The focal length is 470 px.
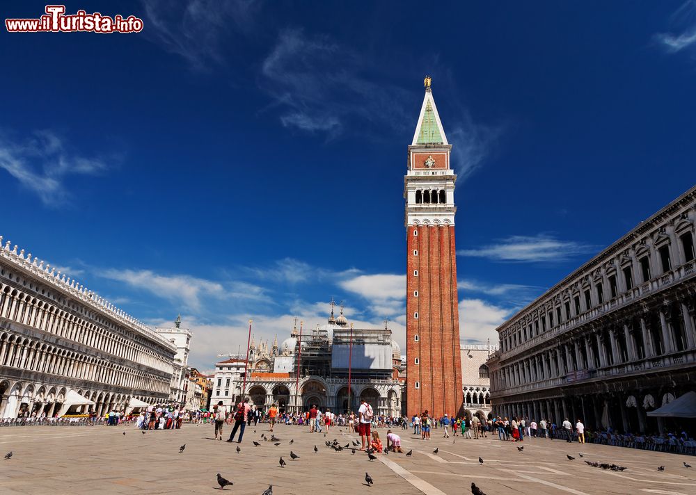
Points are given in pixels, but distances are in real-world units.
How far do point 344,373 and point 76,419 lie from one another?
139ft

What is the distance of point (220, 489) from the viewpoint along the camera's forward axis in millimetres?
6930

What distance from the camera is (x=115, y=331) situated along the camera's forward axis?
51.7 metres

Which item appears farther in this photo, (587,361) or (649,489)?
(587,361)

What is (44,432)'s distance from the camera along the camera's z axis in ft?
70.7

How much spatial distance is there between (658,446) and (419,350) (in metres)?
32.8

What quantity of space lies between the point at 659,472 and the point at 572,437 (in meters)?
18.4

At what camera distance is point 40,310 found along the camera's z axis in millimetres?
35938

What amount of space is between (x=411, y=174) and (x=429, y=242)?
31.0 feet

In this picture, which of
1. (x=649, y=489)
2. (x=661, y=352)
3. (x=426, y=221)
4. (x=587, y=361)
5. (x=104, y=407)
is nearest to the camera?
(x=649, y=489)

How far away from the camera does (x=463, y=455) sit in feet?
50.3

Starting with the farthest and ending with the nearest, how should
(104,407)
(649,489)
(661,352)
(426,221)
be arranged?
(426,221) > (104,407) > (661,352) > (649,489)

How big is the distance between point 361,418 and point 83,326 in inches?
1514

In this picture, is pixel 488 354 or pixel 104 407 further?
pixel 488 354

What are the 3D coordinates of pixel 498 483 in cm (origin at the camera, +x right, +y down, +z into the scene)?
(282, 442, 882)

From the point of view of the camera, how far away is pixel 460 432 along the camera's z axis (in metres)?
39.4

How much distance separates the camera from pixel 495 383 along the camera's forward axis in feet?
181

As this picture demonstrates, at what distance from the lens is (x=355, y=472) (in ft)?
30.9

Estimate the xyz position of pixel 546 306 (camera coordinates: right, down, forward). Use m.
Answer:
(16.37, 4.90, 38.84)

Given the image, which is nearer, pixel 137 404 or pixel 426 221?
pixel 137 404

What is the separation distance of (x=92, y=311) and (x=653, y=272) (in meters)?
45.3

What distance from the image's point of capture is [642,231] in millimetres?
25500

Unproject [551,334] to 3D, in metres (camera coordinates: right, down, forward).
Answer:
(15.89, 6.82, 36.78)
